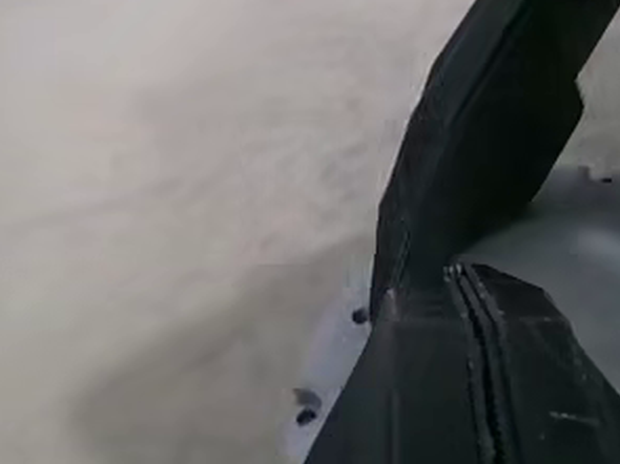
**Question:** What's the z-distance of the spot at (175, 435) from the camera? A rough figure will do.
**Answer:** 15 cm

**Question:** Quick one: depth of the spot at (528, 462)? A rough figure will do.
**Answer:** 6 cm

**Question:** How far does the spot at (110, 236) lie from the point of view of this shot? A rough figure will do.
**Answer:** 20 cm

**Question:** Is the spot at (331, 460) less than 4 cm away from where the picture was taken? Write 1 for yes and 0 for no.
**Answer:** 0

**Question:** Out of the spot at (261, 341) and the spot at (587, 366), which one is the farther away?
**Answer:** the spot at (261, 341)

